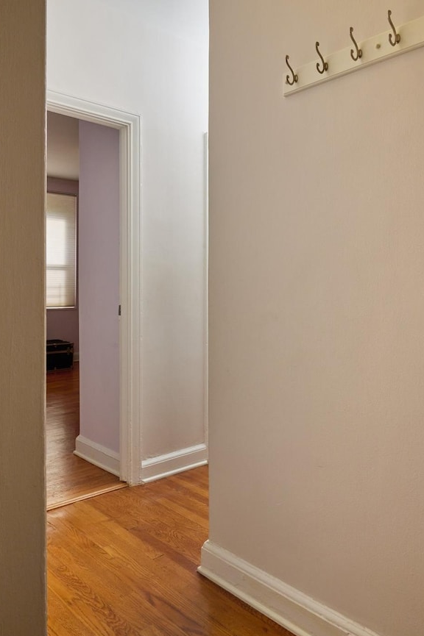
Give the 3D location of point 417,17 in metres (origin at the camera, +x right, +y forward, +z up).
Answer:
(0.53, 1.31, 0.77)

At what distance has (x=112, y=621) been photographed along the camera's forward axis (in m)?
1.66

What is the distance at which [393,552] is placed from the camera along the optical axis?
1364mm

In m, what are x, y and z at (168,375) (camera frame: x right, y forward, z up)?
(-0.27, 3.08, -0.35)

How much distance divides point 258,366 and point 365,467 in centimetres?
50

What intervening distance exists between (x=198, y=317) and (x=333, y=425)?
181 centimetres

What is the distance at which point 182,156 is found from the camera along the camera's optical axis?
311 cm

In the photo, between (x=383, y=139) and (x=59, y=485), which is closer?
(x=383, y=139)

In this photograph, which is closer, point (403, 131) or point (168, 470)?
point (403, 131)

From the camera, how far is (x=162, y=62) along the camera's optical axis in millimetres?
3005

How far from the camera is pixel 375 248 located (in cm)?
141

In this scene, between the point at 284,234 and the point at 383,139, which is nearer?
the point at 383,139

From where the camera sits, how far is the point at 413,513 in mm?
1323

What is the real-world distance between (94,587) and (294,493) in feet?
2.87

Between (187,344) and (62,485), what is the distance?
1.11m

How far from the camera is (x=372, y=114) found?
1.41 meters

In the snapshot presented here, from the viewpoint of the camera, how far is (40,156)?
699mm

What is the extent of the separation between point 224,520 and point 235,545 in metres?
0.10

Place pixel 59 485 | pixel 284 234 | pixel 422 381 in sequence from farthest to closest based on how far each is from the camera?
pixel 59 485 → pixel 284 234 → pixel 422 381

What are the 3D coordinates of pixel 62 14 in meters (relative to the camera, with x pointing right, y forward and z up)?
(-0.76, 2.55, 1.53)

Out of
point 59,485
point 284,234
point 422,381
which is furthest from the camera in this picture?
point 59,485

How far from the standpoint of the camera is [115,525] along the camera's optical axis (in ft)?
7.82

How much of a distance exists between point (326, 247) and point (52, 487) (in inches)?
85.2
